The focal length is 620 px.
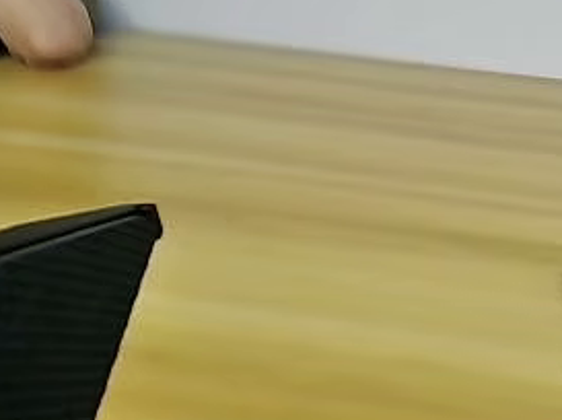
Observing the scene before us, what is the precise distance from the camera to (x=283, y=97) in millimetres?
650

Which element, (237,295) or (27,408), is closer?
(27,408)

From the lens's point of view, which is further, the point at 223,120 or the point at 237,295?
the point at 223,120

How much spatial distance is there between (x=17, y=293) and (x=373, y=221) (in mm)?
348

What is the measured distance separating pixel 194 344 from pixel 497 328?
0.480 feet

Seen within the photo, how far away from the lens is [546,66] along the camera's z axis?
74.9 cm

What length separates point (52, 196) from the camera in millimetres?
443

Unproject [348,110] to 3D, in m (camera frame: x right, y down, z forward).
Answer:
(0.066, -0.099, 0.618)

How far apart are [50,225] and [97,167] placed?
41.1 cm

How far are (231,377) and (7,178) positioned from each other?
0.257 metres

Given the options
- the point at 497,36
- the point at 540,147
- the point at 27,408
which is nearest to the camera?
the point at 27,408

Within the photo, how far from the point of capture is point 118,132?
1.811 ft

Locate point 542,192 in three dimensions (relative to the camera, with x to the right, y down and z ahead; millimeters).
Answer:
(198, -12, 450)

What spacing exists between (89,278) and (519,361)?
24.7cm

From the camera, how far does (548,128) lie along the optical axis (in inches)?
22.45

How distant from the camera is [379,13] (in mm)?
804

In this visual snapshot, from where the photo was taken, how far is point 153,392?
0.281 m

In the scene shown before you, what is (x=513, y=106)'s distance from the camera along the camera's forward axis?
2.090ft

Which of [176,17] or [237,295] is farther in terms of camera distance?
[176,17]

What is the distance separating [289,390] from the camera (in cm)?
27.8

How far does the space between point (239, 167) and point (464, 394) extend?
0.271 metres

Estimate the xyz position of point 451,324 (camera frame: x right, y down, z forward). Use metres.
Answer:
(0.086, 0.059, 0.313)

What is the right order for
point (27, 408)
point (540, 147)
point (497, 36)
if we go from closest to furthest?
1. point (27, 408)
2. point (540, 147)
3. point (497, 36)
